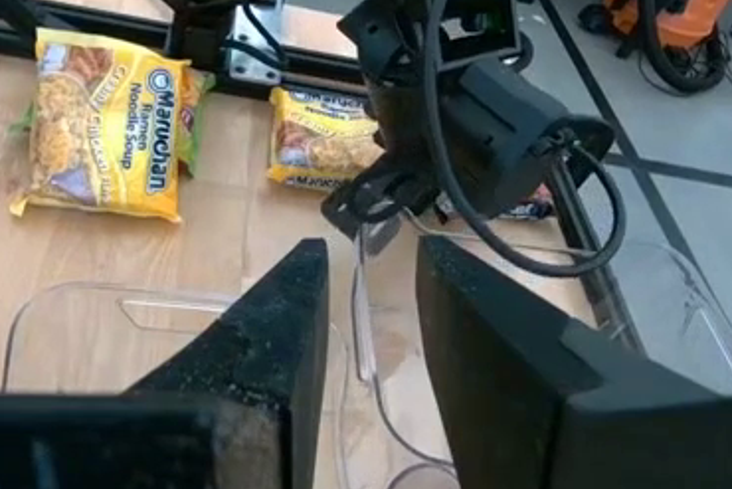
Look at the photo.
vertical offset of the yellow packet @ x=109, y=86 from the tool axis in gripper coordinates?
Down by 6.9 centimetres.
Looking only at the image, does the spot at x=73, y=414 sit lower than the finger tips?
Yes.
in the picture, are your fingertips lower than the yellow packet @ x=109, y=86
Yes.
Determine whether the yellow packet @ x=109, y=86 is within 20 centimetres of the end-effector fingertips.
No.
